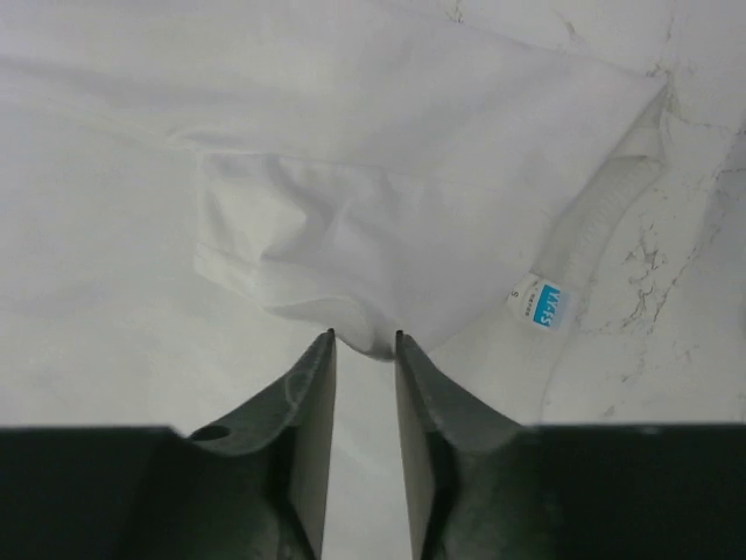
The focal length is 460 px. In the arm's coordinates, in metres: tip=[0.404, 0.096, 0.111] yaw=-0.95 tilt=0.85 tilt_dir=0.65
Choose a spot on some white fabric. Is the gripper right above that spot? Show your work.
White fabric: at (361, 163)
Going straight down, the gripper lands at: (372, 316)
Error right in the picture ≈ -0.005 m
Error up in the picture ≈ 0.081 m
Picture right, in the arm's axes = (cos(yaw), sin(yaw)) = (cos(-0.95), sin(-0.95)) = (0.582, -0.813)
Picture up, in the arm's axes = (-sin(yaw), cos(yaw)) = (0.813, 0.582)
Move = error right · picture right + error up · picture up = -0.005 · (0.582, -0.813) + 0.081 · (0.813, 0.582) = (0.063, 0.051) m
Target = tip + move = (0.404, 0.096) + (0.063, 0.051) = (0.467, 0.147) m
Distance to move = √(0.063² + 0.051²) = 0.081 m
Lined up (within 0.02 m)? 0.081 ≥ 0.02, so no
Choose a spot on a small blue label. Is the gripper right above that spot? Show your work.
Small blue label: at (548, 308)
Going straight down, the gripper lands at: (372, 316)
Error right in the picture ≈ 0.094 m
Error up in the picture ≈ 0.004 m
Picture right, in the arm's axes = (cos(yaw), sin(yaw)) = (cos(-0.95), sin(-0.95)) = (0.582, -0.813)
Picture up, in the arm's axes = (-sin(yaw), cos(yaw)) = (0.813, 0.582)
Move = error right · picture right + error up · picture up = 0.094 · (0.582, -0.813) + 0.004 · (0.813, 0.582) = (0.058, -0.074) m
Target = tip + move = (0.404, 0.096) + (0.058, -0.074) = (0.462, 0.022) m
Distance to move = √(0.058² + (-0.074)²) = 0.094 m
Lined up (within 0.02 m)? 0.094 ≥ 0.02, so no
